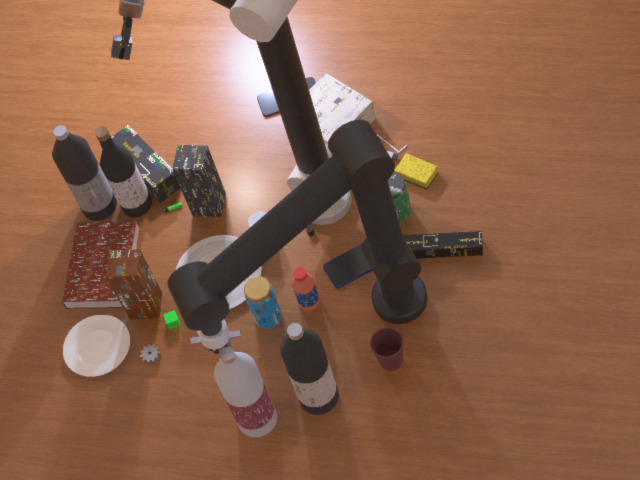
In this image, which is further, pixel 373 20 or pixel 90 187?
pixel 373 20

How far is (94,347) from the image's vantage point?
3.166 m

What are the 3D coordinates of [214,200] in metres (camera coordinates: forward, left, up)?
(3.244, 0.247, 0.092)

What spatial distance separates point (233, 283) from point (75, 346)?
62.9 centimetres

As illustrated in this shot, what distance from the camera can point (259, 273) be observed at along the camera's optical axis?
318.9cm

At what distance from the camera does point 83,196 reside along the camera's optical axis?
326.6 cm

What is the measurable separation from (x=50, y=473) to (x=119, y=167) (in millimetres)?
705

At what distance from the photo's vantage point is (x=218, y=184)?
327.1cm

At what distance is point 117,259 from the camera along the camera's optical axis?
3.051 metres

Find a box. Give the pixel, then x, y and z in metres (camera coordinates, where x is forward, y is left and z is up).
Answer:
[446,244], at (3.124, -0.285, -0.010)

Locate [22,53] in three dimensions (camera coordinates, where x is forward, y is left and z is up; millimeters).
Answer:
(3681, 789, 495)

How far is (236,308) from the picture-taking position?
3166 millimetres

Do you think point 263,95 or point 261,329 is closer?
point 261,329

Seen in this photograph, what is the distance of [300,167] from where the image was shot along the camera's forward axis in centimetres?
311.1

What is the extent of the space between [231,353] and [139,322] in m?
0.499

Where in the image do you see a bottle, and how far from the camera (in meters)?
(309, 370), 2.818 meters

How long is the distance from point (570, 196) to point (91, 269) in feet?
3.686

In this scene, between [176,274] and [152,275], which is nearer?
[176,274]

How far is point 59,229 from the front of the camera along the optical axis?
336.0cm
